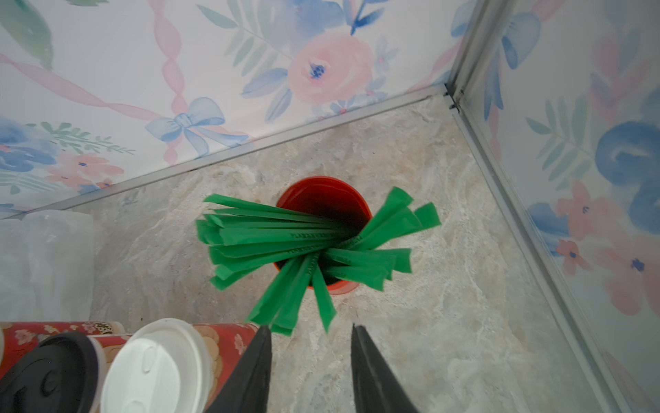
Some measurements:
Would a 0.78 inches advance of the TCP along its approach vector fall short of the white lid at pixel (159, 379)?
Yes
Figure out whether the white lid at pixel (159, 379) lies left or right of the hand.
Left
